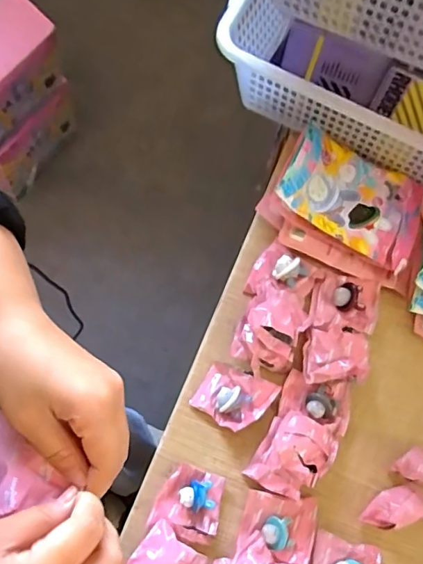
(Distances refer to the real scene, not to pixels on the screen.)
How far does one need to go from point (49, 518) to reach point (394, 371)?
475 mm

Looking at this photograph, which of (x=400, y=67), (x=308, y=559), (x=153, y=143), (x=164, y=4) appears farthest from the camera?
(x=164, y=4)

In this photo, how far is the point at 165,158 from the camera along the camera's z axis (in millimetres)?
1622

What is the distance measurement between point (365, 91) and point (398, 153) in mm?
76

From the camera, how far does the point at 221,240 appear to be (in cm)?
144.1

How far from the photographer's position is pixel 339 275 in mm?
636

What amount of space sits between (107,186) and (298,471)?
3.924 feet

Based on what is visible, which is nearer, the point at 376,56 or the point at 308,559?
the point at 308,559

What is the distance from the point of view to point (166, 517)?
1.621 ft

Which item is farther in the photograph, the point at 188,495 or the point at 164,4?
the point at 164,4

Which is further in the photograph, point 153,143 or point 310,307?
point 153,143

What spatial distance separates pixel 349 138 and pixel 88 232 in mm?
943

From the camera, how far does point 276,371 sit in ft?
1.912

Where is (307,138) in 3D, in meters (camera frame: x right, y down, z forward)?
(0.106, -0.150, 0.651)

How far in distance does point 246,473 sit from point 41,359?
1.114 feet

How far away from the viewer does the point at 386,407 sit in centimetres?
58.4

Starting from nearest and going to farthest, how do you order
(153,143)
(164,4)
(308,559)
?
1. (308,559)
2. (153,143)
3. (164,4)

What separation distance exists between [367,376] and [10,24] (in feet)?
3.839

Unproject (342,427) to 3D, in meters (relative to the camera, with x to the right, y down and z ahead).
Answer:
(0.146, 0.166, 0.553)

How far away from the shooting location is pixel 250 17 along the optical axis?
0.682 m

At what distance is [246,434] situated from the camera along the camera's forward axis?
557 mm

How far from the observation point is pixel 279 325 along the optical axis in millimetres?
562

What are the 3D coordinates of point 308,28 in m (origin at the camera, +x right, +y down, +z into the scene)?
(0.097, -0.248, 0.626)
